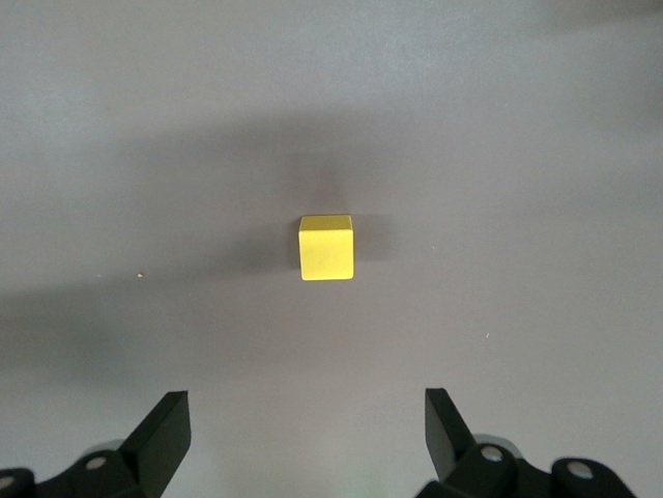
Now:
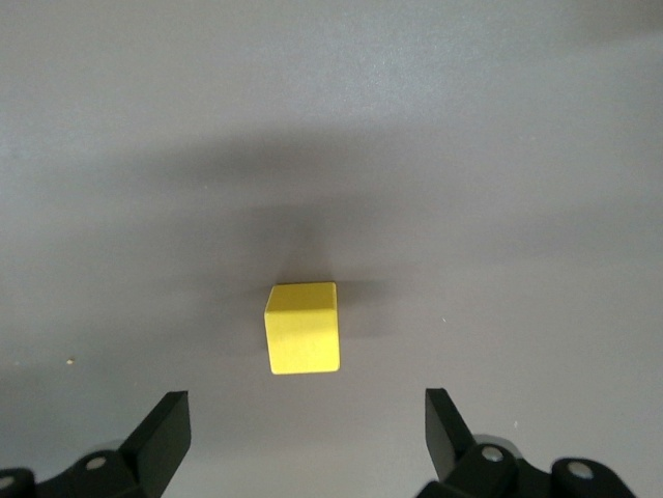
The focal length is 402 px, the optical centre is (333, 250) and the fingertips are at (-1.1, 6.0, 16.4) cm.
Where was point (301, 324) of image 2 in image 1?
[325, 241]
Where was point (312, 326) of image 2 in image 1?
[334, 242]
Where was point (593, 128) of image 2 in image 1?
[553, 98]
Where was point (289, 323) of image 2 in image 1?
[317, 239]
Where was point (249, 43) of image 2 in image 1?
[291, 24]
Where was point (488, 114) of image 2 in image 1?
[472, 85]
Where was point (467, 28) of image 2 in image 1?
[458, 18]
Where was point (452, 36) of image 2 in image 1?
[446, 24]
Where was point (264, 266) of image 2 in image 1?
[295, 200]
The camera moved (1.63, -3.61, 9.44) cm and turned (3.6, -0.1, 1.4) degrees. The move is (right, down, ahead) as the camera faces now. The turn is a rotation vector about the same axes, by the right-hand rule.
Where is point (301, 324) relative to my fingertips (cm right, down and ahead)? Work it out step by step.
Same point in image 1: (325, 241)
Lens distortion: small
Without the rotation = (325, 241) rotated by (-3.6, 0.1, -1.4) degrees = (326, 266)
Shift in y = 266 - 324 = -58 px
Pixels from centre = 266 - 250 = 16 px
Depth = (focal length * move down - pixels from centre * move ahead) / shift = (402 * (-3.61) - 16 * 9.44) / (-58) = (-1451.22 - 151.04) / (-58) = -1602.26 / (-58) = 27.6 cm
Right of the camera = (x - centre x) * depth / focal length = (301 - 333) * 27.6 / 402 = -2.2 cm
Down from the camera = (y - centre y) * depth / focal length = (324 - 250) * 27.6 / 402 = 5.1 cm
From the fingertips = (right, down, depth) - fingertips = (-2.2, 5.1, 27.6) - (-1.1, 6.0, 16.4) = (-1.1, -0.9, 11.2) cm
Would closing now pinch that exact spot? no
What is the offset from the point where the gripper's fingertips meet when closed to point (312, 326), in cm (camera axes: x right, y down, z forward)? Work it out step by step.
Same point in image 1: (334, 242)
Lens distortion: small
Without the rotation = (334, 242) rotated by (-3.6, 0.1, -1.4) degrees = (335, 267)
Shift in y = 267 - 326 = -59 px
Pixels from centre = 267 - 250 = 17 px
Depth = (focal length * move down - pixels from centre * move ahead) / shift = (402 * (-3.61) - 17 * 9.44) / (-59) = (-1451.22 - 160.48) / (-59) = -1611.7 / (-59) = 27.3 cm
Right of the camera = (x - centre x) * depth / focal length = (312 - 333) * 27.3 / 402 = -1.4 cm
Down from the camera = (y - centre y) * depth / focal length = (326 - 250) * 27.3 / 402 = 5.2 cm
From the fingertips = (right, down, depth) - fingertips = (-1.4, 5.2, 27.3) - (-1.1, 6.0, 16.4) = (-0.3, -0.8, 10.9) cm
Would closing now pinch that exact spot? no
